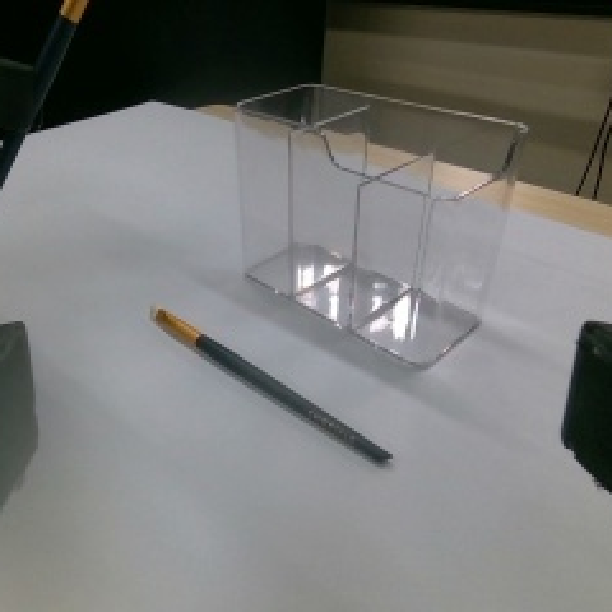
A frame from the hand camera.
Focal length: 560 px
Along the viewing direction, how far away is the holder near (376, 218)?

9.3 inches

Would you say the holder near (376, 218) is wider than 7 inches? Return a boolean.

False

